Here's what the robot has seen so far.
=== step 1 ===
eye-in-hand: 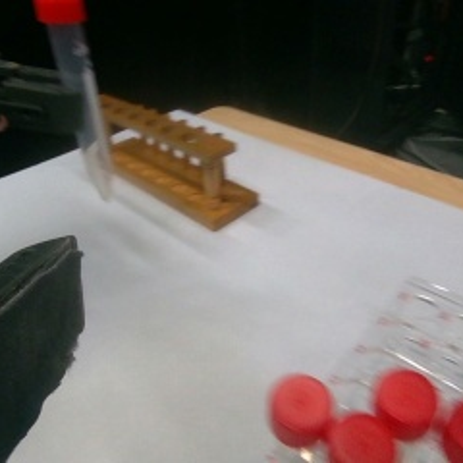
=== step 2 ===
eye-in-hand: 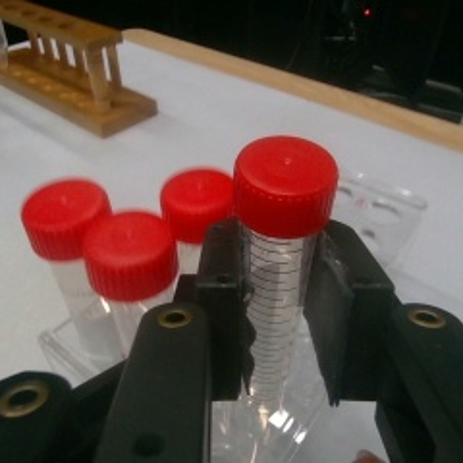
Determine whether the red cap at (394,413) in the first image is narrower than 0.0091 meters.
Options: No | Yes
No
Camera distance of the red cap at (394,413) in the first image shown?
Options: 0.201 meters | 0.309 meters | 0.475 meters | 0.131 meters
0.131 meters
